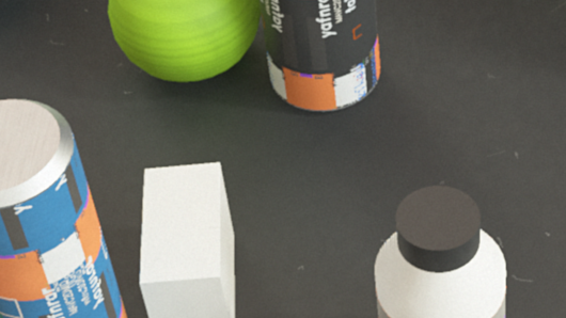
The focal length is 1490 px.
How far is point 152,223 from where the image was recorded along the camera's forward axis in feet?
1.999

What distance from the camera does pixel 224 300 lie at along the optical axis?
1.966 ft

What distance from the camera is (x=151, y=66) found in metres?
0.704

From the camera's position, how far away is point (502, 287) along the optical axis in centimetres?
55.1

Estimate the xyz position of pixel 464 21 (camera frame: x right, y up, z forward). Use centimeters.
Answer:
(9.0, 6.8, 74.2)

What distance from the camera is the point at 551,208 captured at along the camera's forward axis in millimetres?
658

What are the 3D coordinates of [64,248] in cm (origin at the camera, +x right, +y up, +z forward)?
(-8.0, -3.3, 54.3)

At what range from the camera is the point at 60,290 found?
0.555 meters

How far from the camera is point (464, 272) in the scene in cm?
53.7

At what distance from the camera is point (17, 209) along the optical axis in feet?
1.697

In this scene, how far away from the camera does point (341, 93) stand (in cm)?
69.8
